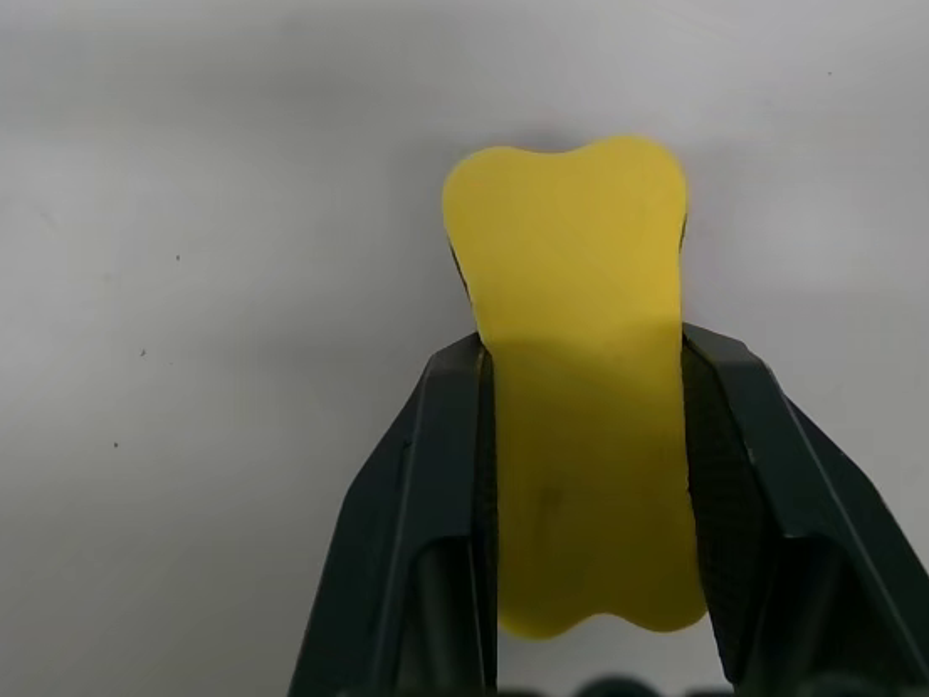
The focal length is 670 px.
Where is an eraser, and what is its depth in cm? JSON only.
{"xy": [575, 380], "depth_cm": 8.7}
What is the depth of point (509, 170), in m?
0.093
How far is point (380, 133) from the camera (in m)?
0.122
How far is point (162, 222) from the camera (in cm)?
11.9
